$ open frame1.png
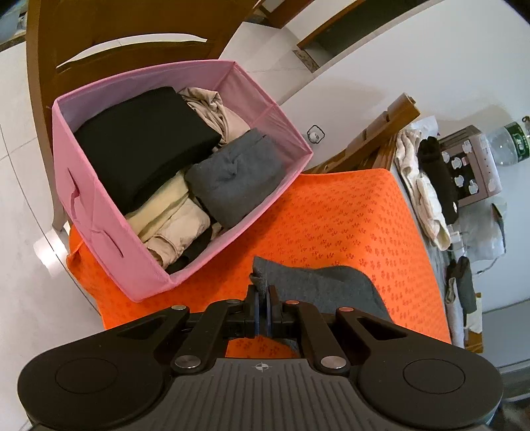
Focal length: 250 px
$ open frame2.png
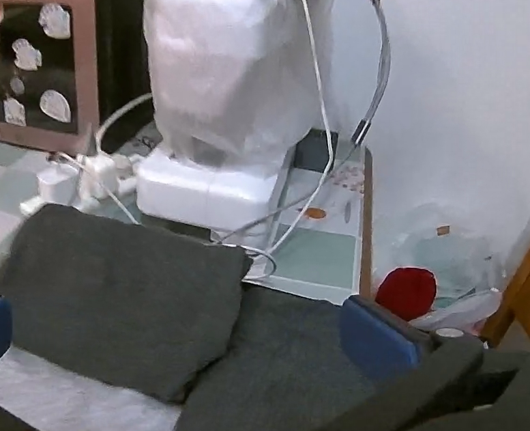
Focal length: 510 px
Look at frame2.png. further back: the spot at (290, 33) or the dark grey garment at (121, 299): the spot at (290, 33)
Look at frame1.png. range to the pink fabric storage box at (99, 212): 231 mm
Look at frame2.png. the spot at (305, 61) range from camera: 532 mm
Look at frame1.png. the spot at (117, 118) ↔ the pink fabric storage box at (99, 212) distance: 154 mm
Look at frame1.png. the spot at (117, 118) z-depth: 286 mm
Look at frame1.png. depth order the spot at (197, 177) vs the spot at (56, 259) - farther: the spot at (56, 259)
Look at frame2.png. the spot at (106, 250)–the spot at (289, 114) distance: 259 mm
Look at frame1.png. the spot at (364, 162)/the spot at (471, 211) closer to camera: the spot at (364, 162)
